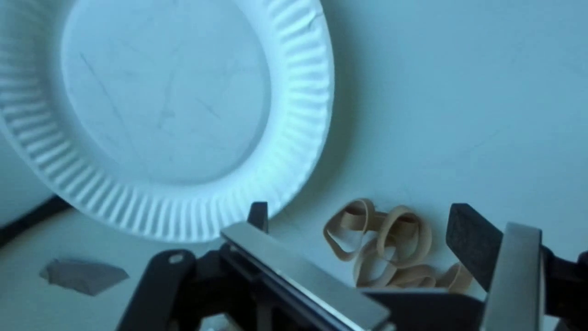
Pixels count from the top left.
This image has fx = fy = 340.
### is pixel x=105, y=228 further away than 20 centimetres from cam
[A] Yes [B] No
A

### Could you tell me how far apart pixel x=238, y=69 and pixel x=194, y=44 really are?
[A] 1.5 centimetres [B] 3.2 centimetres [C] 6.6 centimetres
B

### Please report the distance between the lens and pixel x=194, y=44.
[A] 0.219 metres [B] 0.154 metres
A

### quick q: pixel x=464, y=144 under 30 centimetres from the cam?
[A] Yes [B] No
A

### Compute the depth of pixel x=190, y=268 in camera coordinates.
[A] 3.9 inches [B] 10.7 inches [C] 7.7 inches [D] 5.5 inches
A

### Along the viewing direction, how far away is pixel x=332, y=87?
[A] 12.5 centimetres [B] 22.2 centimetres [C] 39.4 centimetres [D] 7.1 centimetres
B

